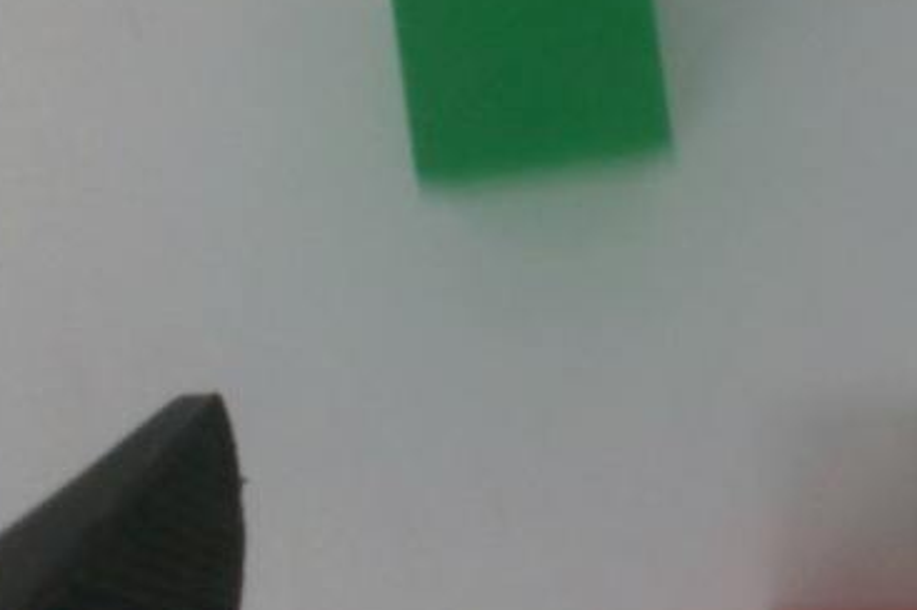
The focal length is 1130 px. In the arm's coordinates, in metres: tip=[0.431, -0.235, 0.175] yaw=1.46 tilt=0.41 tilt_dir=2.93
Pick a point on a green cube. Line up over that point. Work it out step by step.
Green cube: pixel (523, 33)
Going straight down, the gripper lands at: (560, 339)
Error right in the picture: about -0.007 m
Error up in the picture: about 0.061 m
Picture right, in the arm's axes = (cos(yaw), sin(yaw)) = (cos(1.46), sin(1.46)) = (0.111, 0.994)
Picture up, in the arm's axes = (-sin(yaw), cos(yaw)) = (-0.994, 0.111)
Move = error right * picture right + error up * picture up = -0.007 * (0.111, 0.994) + 0.061 * (-0.994, 0.111) = (-0.061, 0.000) m
Target = tip + move = (0.431, -0.235) + (-0.061, 0.000) = (0.370, -0.235) m
Length of the move = sqrt((-0.061)^2 + 0.000^2) = 0.061 m
Lined up already (within 0.02 m)? 0.061 >= 0.02, so no
